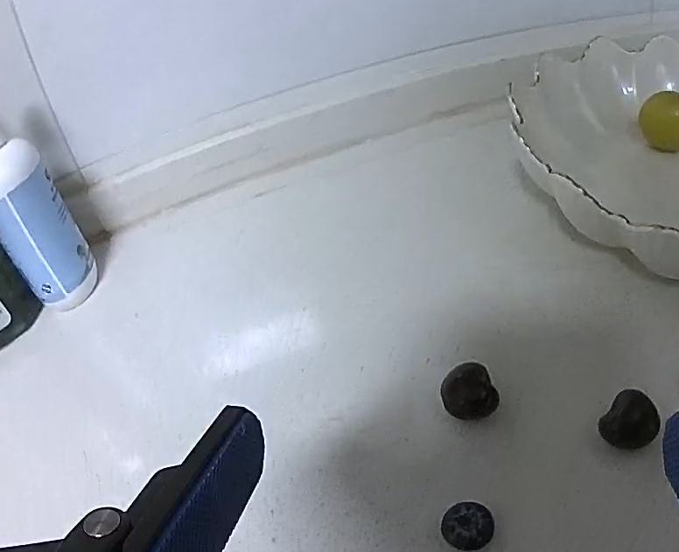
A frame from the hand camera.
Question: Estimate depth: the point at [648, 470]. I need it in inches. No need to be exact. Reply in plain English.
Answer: The camera sees the point at [648, 470] at a depth of 8in.

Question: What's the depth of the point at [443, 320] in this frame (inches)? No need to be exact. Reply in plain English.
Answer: In this image, the depth of the point at [443, 320] is roughly 12in.

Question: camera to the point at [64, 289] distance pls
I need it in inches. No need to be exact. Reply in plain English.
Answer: The depth of the point at [64, 289] is 15in.

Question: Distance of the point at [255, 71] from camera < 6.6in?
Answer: no

